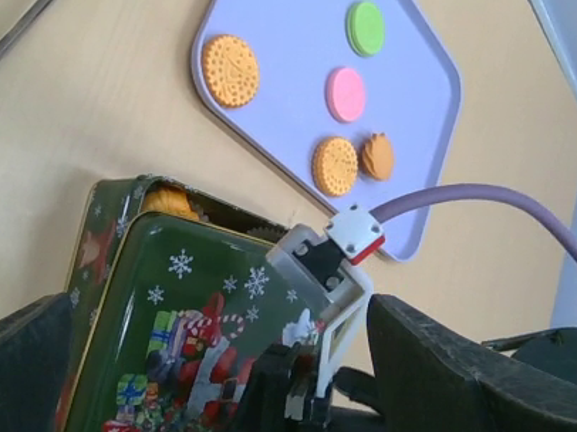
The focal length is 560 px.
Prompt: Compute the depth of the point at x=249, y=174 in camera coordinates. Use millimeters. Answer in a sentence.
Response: The point at x=249, y=174 appears at a camera distance of 399 mm.

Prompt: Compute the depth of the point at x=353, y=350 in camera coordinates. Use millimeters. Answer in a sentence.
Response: The point at x=353, y=350 appears at a camera distance of 496 mm.

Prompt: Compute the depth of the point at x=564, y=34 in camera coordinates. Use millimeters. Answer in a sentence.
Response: The point at x=564, y=34 appears at a camera distance of 859 mm.

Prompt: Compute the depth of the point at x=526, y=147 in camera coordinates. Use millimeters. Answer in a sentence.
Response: The point at x=526, y=147 appears at a camera distance of 763 mm.

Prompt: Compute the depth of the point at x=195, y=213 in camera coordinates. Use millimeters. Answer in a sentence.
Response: The point at x=195, y=213 appears at a camera distance of 294 mm.

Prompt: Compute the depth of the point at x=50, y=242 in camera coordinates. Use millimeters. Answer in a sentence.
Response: The point at x=50, y=242 appears at a camera distance of 292 mm.

